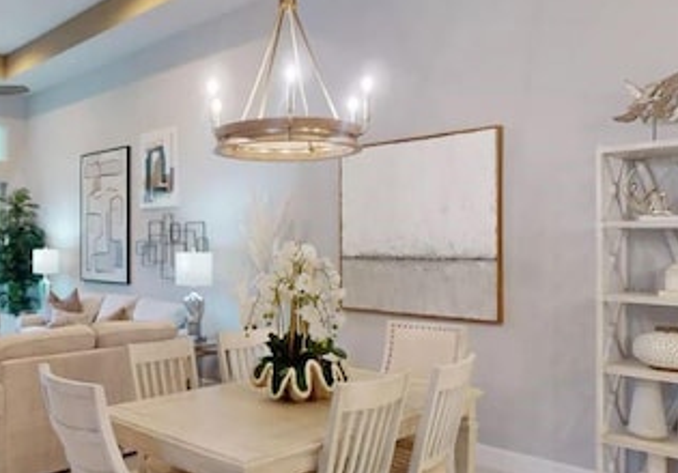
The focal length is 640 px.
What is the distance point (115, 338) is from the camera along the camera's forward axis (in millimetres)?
4281

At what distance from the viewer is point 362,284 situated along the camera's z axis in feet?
16.3

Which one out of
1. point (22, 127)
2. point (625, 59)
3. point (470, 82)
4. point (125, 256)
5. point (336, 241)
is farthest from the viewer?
point (22, 127)

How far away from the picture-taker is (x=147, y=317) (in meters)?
6.44

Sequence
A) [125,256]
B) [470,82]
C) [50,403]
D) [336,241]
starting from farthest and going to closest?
1. [125,256]
2. [336,241]
3. [470,82]
4. [50,403]

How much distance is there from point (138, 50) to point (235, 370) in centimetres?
492

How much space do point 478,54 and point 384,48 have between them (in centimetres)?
82

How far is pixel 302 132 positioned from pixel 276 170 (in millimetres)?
3144

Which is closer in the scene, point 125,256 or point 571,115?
point 571,115

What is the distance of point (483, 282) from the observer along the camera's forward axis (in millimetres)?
4236

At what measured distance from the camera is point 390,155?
4805 millimetres

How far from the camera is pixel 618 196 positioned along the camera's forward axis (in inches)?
137

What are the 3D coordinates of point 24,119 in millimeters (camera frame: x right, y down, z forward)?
(-4426, -1607, 9327)

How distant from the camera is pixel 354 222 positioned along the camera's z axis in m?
5.04

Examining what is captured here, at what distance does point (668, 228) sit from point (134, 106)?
19.1ft

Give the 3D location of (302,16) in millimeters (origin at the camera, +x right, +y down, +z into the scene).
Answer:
(-299, -1783, 5525)

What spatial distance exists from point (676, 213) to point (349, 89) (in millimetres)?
2631

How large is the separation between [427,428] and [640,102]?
204 cm

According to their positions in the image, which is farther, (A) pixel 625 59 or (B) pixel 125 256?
(B) pixel 125 256

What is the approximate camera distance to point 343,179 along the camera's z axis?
5.13 meters

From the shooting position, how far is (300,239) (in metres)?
5.57

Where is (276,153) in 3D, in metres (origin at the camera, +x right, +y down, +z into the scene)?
(-0.29, -0.37, 3.01)

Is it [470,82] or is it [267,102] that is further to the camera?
[267,102]
